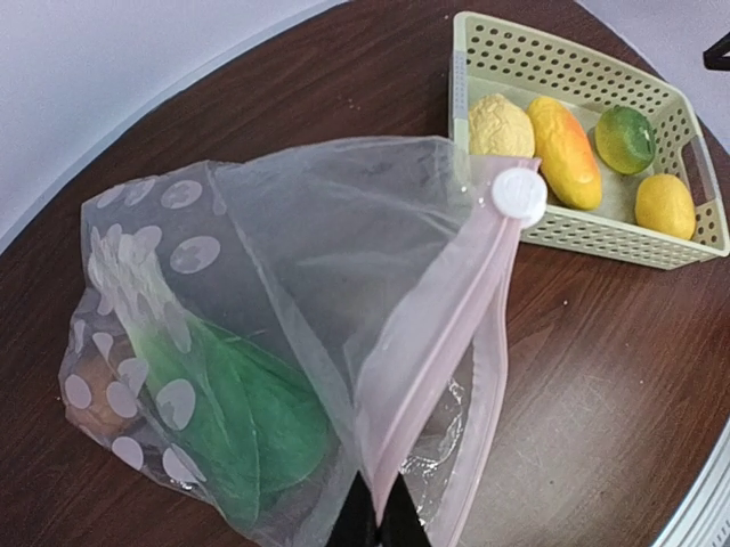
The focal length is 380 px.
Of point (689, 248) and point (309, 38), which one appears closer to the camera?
point (689, 248)

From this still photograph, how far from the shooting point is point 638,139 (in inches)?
12.31

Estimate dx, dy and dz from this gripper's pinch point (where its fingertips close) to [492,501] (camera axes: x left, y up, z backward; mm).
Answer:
(-96, -126, -180)

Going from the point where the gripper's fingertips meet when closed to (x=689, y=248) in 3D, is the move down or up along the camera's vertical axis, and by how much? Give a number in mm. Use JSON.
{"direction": "up", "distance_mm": 86}

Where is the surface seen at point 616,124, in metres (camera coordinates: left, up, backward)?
(-0.248, 0.164, -0.317)

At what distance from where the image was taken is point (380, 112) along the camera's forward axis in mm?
353

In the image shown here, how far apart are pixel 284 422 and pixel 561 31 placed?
58.4 cm

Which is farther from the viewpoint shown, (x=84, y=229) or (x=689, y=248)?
(x=84, y=229)

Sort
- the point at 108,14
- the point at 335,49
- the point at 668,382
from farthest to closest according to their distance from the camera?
1. the point at 335,49
2. the point at 668,382
3. the point at 108,14

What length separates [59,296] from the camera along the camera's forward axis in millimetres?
285

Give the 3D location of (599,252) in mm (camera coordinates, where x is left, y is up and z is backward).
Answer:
(-213, 31, -322)

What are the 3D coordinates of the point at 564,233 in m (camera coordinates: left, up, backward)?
(-0.157, 0.043, -0.290)

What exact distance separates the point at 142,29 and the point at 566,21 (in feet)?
1.825

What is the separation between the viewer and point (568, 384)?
11.88 inches

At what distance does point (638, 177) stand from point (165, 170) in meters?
0.504

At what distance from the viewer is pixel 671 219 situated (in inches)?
11.49

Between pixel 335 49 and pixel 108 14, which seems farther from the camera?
pixel 335 49

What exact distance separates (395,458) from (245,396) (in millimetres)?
171

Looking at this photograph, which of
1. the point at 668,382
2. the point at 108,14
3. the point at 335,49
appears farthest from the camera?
the point at 335,49

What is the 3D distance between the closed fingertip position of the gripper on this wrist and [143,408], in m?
0.207

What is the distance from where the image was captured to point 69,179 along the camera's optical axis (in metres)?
0.317

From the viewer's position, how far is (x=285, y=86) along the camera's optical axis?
355 millimetres

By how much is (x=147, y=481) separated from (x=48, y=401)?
129 millimetres

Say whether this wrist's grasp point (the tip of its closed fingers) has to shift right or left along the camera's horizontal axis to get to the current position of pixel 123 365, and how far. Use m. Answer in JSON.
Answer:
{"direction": "left", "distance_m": 0.182}

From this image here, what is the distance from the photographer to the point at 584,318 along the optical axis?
31.8cm

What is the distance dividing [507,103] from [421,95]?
0.353 ft

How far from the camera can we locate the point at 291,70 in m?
0.361
